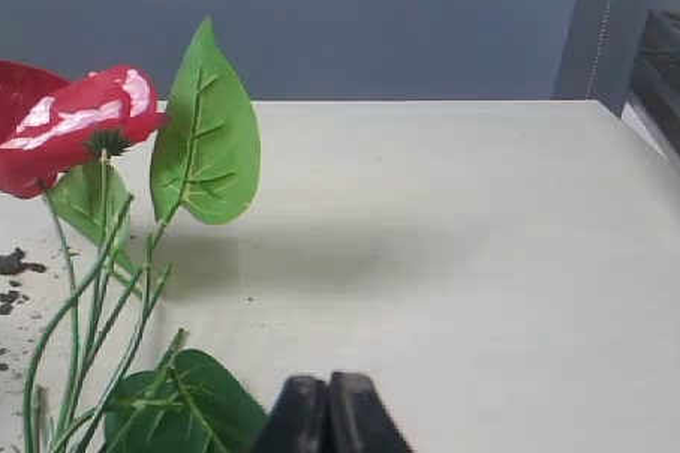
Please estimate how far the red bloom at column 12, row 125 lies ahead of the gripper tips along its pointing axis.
Approx. 12.6 in.
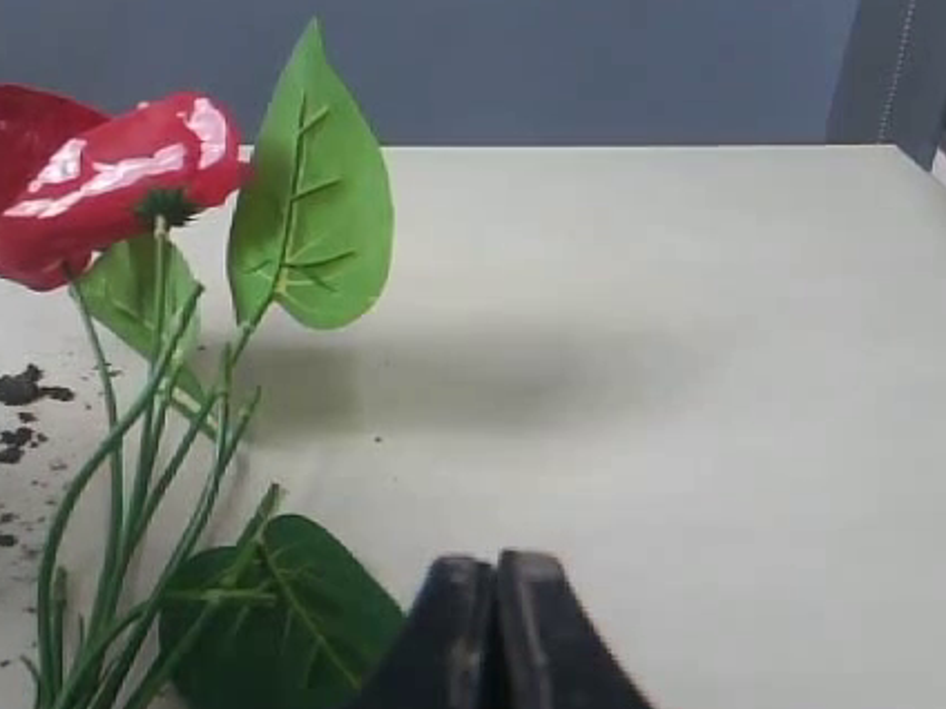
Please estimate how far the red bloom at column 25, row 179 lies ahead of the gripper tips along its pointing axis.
Approx. 13.6 in.
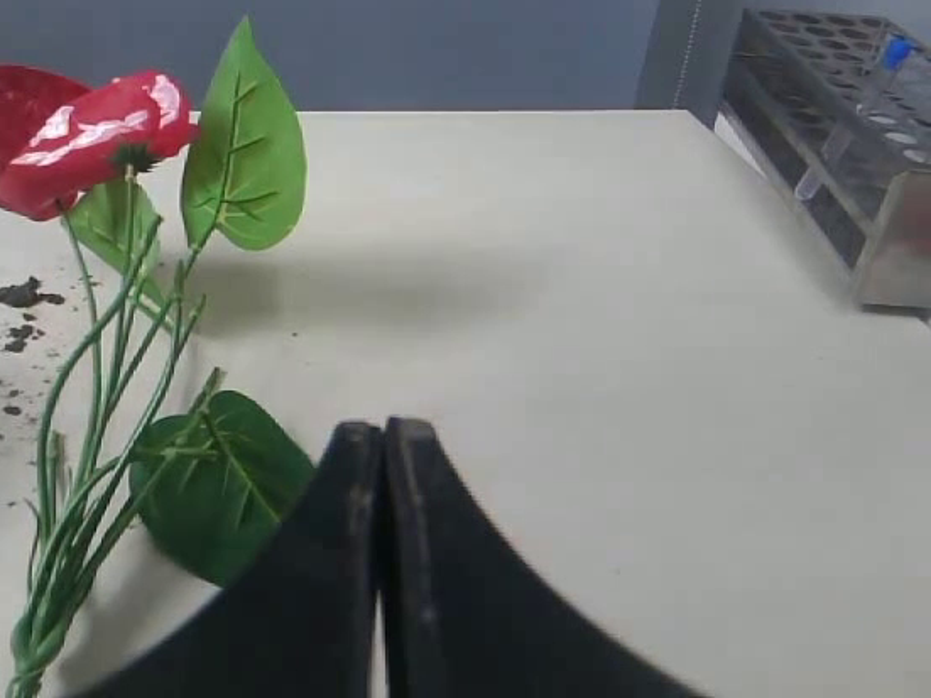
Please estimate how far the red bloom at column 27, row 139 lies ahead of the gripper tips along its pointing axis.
Approx. 13.6 in.
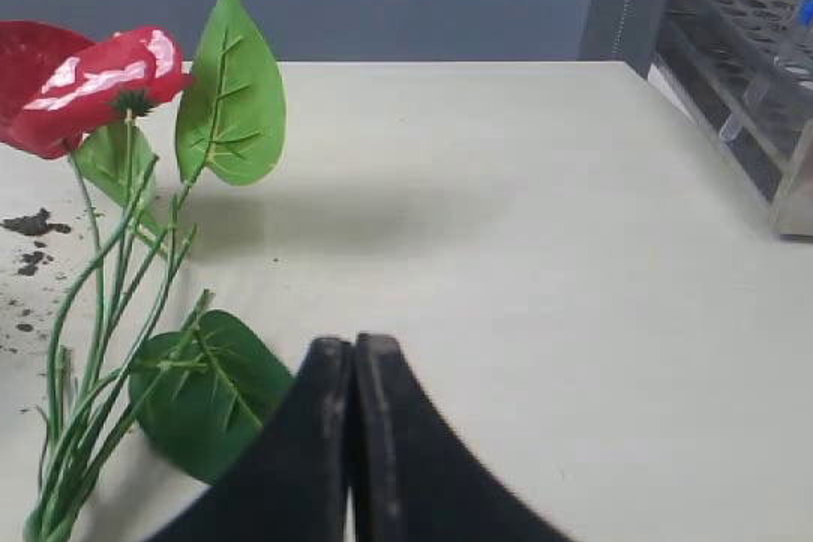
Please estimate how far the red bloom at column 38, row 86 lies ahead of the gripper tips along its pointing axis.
Approx. 12.6 in.
